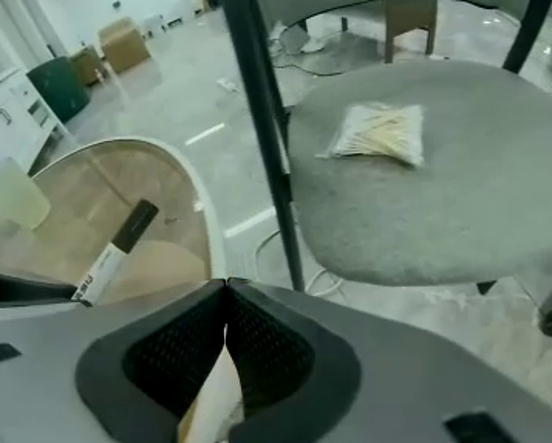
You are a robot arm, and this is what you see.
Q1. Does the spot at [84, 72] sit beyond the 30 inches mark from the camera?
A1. Yep

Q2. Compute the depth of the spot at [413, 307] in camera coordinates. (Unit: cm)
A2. 54.8 centimeters

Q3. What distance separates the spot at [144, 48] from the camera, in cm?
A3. 221.5 centimeters

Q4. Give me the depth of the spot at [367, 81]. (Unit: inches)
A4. 12.3 inches

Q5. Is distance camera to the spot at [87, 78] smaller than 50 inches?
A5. Nope

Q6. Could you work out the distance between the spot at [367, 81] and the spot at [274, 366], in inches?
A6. 14.7 inches

